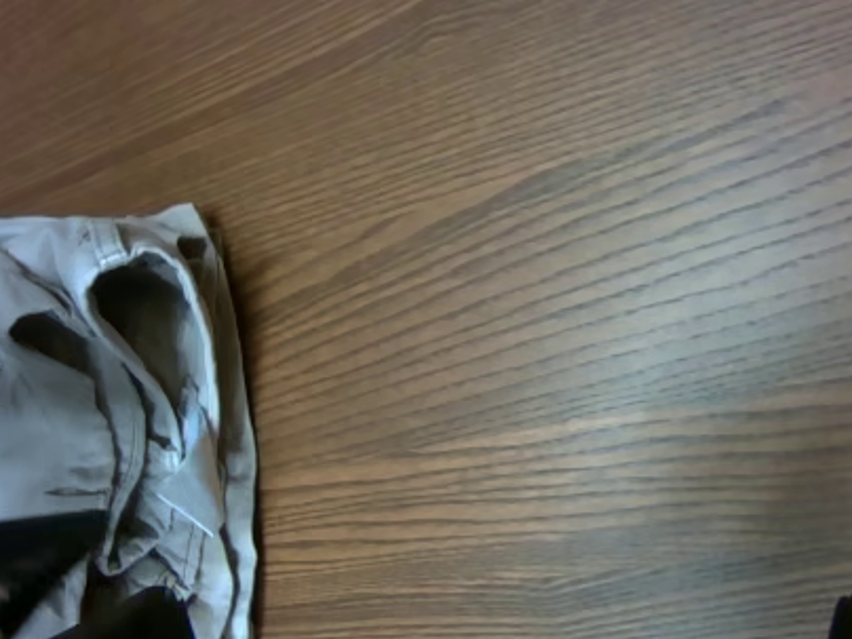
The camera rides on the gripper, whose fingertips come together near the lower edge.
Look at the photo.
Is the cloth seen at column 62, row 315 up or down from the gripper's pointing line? Down.
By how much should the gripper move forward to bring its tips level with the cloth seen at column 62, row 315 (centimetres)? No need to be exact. 24 cm.
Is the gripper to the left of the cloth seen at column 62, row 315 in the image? No.
